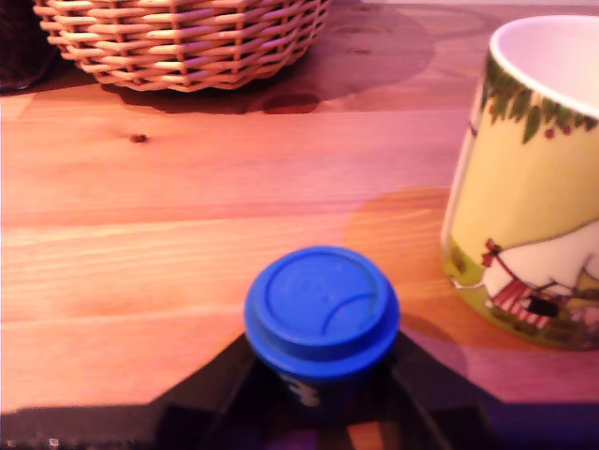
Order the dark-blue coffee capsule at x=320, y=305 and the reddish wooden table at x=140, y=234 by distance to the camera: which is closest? The dark-blue coffee capsule is nearer the lens.
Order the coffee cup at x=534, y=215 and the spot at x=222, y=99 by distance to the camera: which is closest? The coffee cup at x=534, y=215 is nearer the lens.
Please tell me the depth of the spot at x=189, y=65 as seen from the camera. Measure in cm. Around 22.6 cm.
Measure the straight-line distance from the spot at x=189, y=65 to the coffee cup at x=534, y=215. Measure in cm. Estimated: 18.4 cm.
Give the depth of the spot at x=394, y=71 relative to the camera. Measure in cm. Estimated at 30.1 cm.
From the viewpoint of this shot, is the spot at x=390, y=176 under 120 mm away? No.
